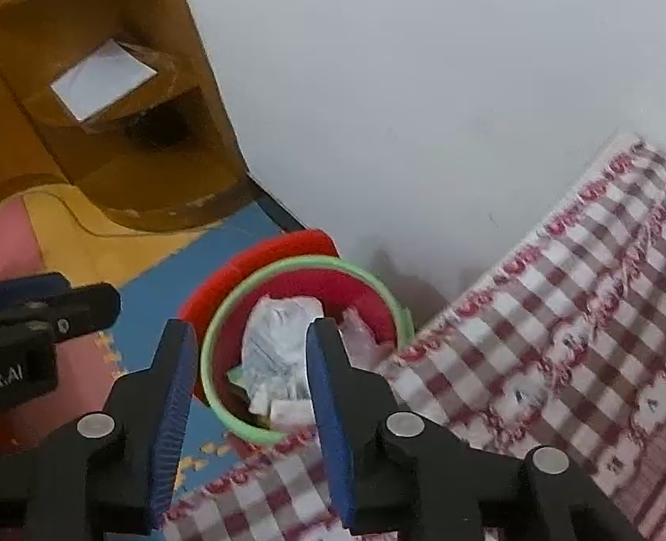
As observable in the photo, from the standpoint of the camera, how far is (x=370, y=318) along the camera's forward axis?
0.636 meters

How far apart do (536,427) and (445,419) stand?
0.046m

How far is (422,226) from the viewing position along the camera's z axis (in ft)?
2.250

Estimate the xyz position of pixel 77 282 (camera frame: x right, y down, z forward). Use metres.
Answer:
(-0.725, 0.049, 1.263)

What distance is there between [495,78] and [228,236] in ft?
3.248

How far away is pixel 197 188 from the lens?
1261mm

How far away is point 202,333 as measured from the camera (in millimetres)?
609

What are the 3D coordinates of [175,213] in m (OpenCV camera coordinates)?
(-0.420, -0.149, 1.252)

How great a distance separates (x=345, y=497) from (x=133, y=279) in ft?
4.242

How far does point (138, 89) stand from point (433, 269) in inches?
29.12

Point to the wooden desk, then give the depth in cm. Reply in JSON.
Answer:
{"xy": [64, 57], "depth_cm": 104.0}

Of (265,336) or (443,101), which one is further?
(265,336)

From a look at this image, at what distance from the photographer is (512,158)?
1.474 ft

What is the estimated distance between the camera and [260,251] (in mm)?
639

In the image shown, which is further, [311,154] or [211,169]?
[211,169]

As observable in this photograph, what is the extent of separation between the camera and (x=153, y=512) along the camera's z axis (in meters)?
0.069

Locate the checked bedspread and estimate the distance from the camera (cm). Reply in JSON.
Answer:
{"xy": [610, 358], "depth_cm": 22.3}

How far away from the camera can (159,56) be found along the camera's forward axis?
0.985 meters
